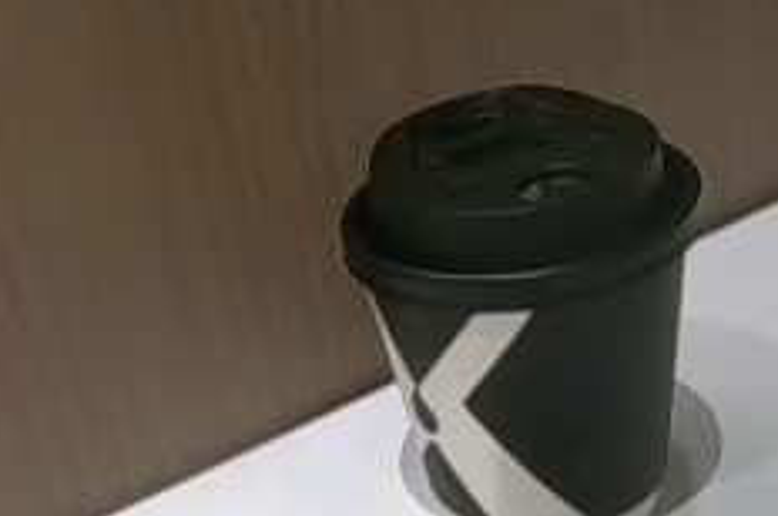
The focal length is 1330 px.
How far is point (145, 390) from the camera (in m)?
0.41
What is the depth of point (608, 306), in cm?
29.9
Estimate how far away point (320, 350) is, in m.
0.43
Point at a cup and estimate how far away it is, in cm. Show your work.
Position in the image: (514, 232)
Edges: (373, 303), (675, 340)
Span in the image = sqrt((675 - 373)^2 + (340 - 303)^2) = 304 px
Real span: about 7.4 cm
Distance = focal length * real span / span in the image = 1330 * 7.4 / 304 = 32.4 cm
